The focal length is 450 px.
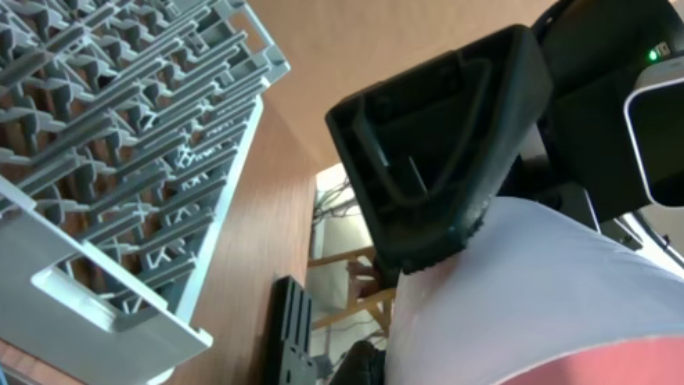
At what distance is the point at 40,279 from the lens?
274 millimetres

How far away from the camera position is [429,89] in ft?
0.384

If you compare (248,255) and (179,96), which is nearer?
(179,96)

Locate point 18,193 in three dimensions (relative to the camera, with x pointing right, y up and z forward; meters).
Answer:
(-0.164, -0.001, 0.243)

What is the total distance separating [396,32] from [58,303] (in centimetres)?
62.5

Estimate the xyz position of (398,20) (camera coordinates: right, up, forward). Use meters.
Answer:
(0.092, 0.280, 0.732)

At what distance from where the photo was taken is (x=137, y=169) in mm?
430

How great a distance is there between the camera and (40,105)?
1.296 feet

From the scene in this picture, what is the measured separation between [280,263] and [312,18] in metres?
0.395

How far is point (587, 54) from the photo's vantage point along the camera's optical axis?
182 mm

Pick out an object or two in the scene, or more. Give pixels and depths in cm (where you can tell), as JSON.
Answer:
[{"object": "cup wall", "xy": [560, 317]}, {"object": "grey dishwasher rack", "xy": [87, 136], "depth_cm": 35.2}]

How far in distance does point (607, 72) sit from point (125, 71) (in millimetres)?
452

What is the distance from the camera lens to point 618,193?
154 mm

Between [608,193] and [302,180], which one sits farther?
[302,180]

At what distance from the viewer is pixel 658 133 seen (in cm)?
12.6

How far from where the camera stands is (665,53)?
0.564ft

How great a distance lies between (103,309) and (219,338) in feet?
0.633

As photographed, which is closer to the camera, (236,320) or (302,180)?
(236,320)
